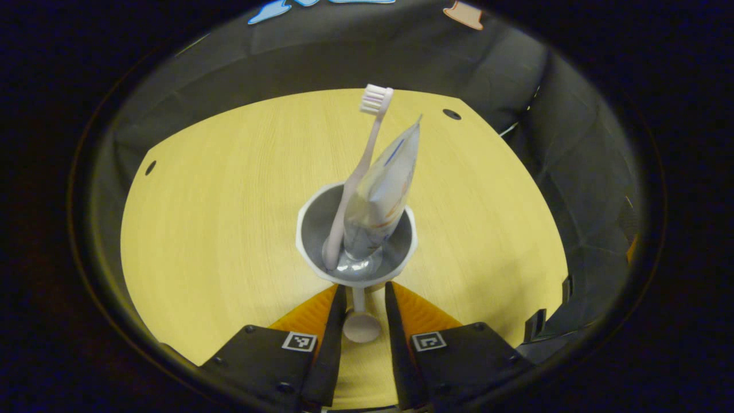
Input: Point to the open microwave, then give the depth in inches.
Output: not in view
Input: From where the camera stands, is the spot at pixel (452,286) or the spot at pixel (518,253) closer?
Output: spot at pixel (452,286)
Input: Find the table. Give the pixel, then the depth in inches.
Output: (229,229), 8 in
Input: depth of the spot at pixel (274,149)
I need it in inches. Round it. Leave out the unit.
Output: 11
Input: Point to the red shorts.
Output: not in the image
